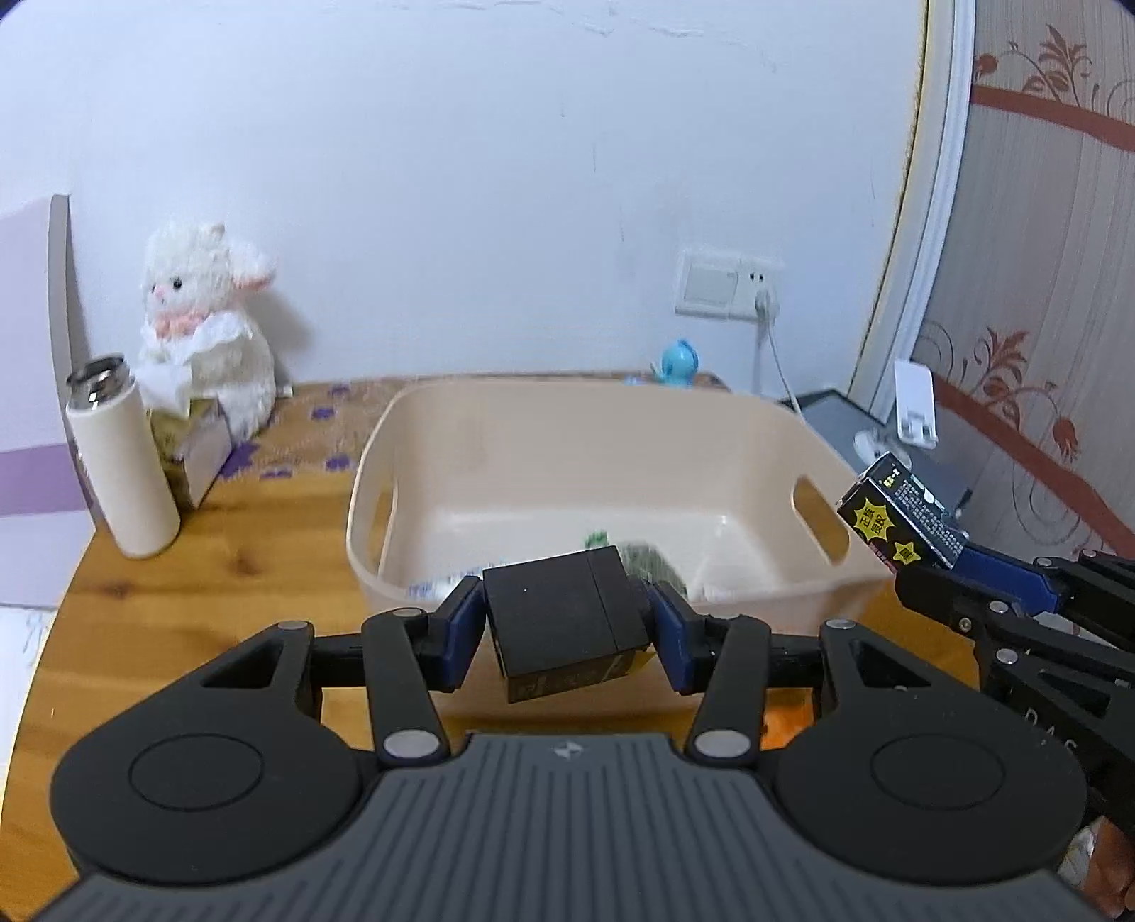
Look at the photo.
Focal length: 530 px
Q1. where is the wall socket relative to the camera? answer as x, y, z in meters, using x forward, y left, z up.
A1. (0.687, -0.219, 0.250)

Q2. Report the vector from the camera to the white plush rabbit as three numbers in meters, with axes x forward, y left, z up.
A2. (0.410, 0.351, 0.139)

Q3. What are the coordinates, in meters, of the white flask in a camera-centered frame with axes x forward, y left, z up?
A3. (0.284, 0.328, 0.002)

